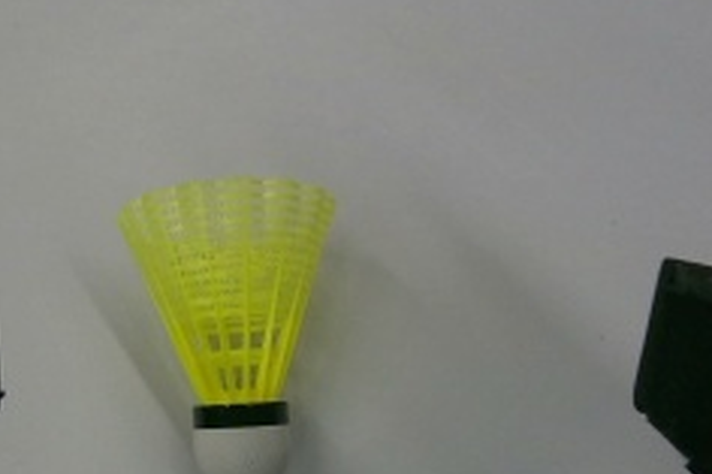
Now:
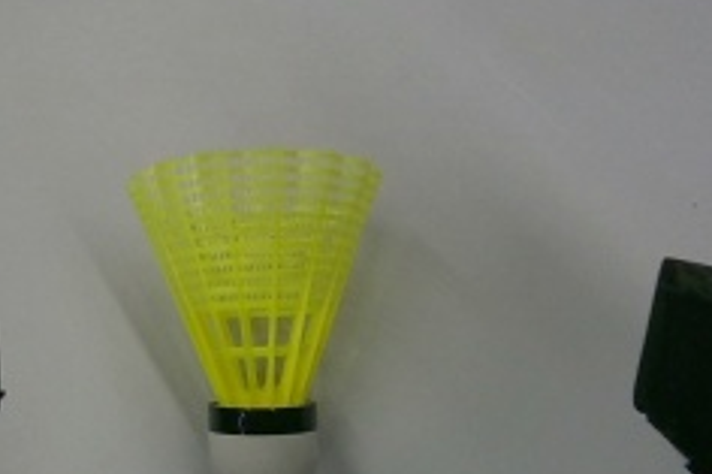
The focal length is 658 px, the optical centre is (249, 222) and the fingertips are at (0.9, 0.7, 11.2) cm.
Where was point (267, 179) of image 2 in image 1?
[236, 204]
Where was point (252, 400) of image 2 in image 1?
[230, 398]
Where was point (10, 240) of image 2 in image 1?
[8, 269]
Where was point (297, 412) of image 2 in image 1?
[271, 407]
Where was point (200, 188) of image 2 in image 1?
[180, 214]
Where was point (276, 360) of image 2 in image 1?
[250, 361]
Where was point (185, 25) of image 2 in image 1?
[162, 83]
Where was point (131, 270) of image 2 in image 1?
[119, 297]
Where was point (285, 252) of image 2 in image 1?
[254, 266]
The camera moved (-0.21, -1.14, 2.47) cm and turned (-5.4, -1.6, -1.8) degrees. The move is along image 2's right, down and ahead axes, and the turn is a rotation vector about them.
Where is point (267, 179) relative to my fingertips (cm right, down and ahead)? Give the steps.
Same point in image 1: (236, 204)
Lens distortion: small
With the camera's turn undone = (236, 204) rotated by (5.4, 1.6, 1.8) degrees = (256, 141)
Disparity in y = 141 − 179 = -38 px
Pixels from centre = 141 − 222 = -81 px
Depth = (focal length × move down − pixels from centre × move ahead) / disparity = (658 × (-1.14) − (-81) × 2.47) / (-38) = (-750.12 − (-200.07)) / (-38) = -550.05 / (-38) = 14.5 cm
Right of the camera = (x − centre x) × depth / focal length = (267 − 249) × 14.5 / 658 = 0.4 cm
Down from the camera = (y − centre y) × depth / focal length = (179 − 222) × 14.5 / 658 = -0.9 cm
Offset = (right, down, depth) − fingertips = (0.4, -0.9, 14.5) − (0.9, 0.7, 11.2) = (-0.5, -1.6, 3.3) cm
Would the fingertips close on that exact spot? no
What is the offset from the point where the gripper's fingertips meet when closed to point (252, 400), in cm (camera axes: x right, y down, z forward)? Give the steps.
Same point in image 1: (230, 398)
Lens distortion: small
With the camera's turn undone = (230, 398) rotated by (5.4, 1.6, 1.8) degrees = (244, 333)
Disparity in y = 333 − 400 = -67 px
Pixels from centre = 333 − 222 = 111 px
Depth = (focal length × move down − pixels from centre × move ahead) / disparity = (658 × (-1.14) − 111 × 2.47) / (-67) = (-750.12 − 274.17) / (-67) = -1024.29 / (-67) = 15.3 cm
Right of the camera = (x − centre x) × depth / focal length = (252 − 249) × 15.3 / 658 = 0.1 cm
Down from the camera = (y − centre y) × depth / focal length = (400 − 222) × 15.3 / 658 = 4.1 cm
Offset = (right, down, depth) − fingertips = (0.1, 4.1, 15.3) − (0.9, 0.7, 11.2) = (-0.8, 3.4, 4.1) cm
Would the fingertips close on that exact spot? no
